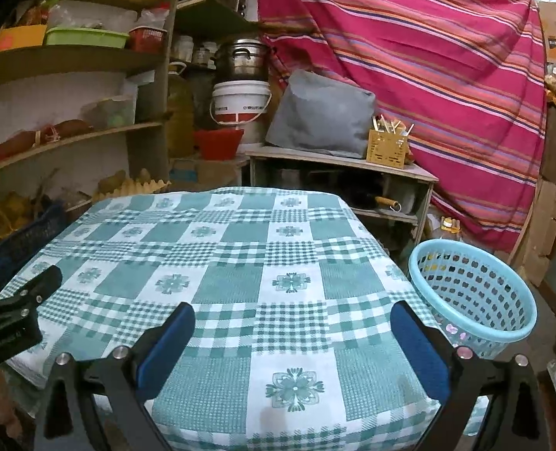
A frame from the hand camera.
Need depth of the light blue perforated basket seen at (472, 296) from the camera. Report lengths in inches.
14
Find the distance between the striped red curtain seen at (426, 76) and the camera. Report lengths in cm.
86
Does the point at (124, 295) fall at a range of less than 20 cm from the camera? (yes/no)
no
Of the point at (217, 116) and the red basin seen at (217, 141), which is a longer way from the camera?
point at (217, 116)
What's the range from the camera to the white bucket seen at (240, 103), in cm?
102
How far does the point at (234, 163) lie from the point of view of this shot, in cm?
88
